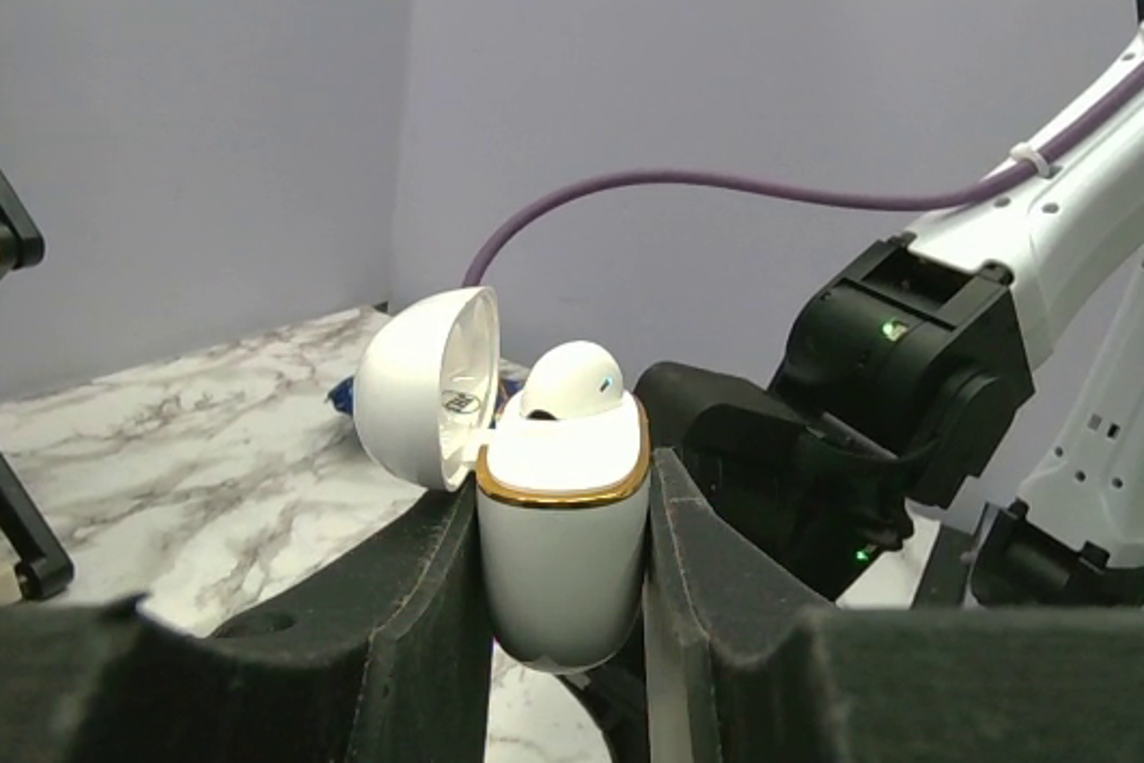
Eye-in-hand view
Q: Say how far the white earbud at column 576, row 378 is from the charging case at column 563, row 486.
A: 2.6cm
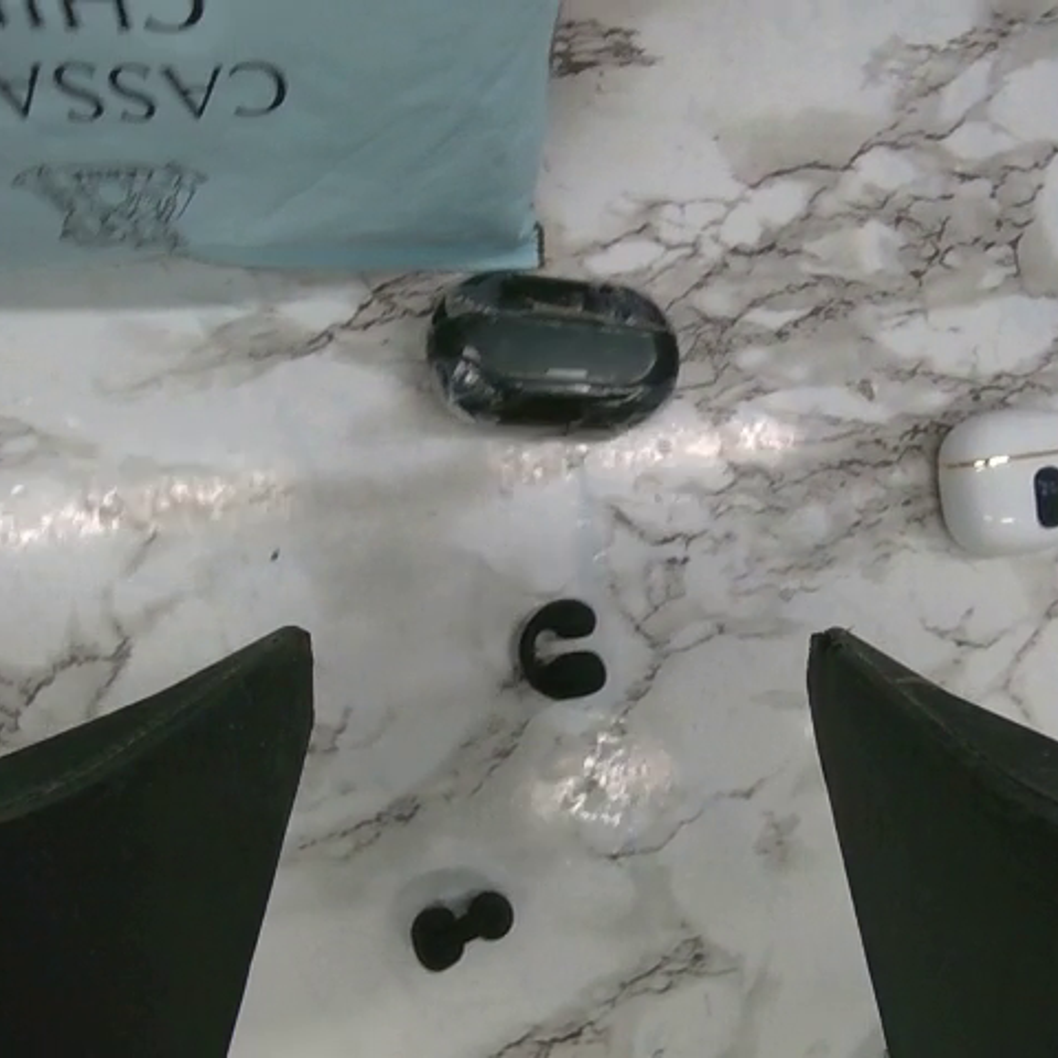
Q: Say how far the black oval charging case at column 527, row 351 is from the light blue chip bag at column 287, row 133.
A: 7.3cm
